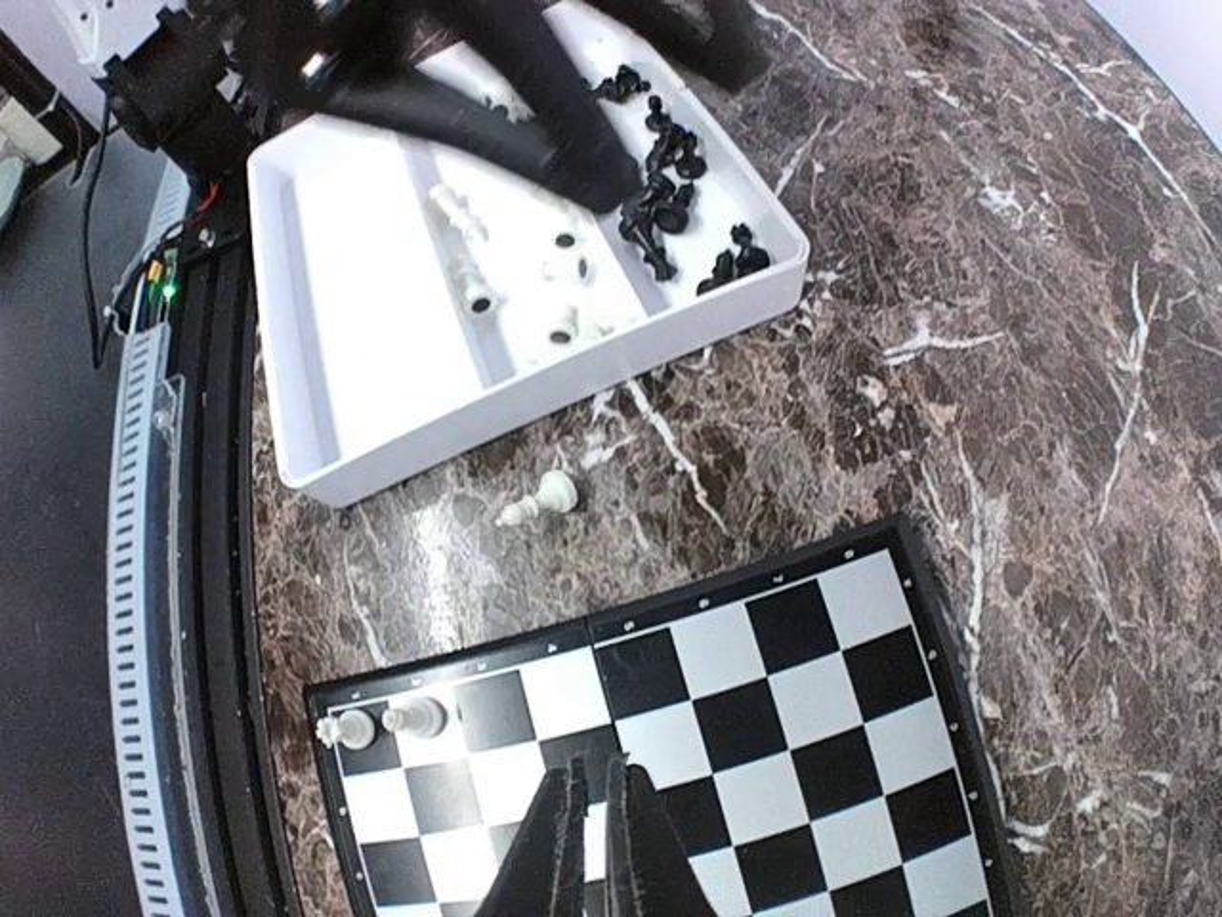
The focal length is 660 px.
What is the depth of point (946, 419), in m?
0.280
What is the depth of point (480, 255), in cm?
35.1
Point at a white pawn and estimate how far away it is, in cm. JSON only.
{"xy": [558, 491], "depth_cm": 29.7}
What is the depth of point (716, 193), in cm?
33.8
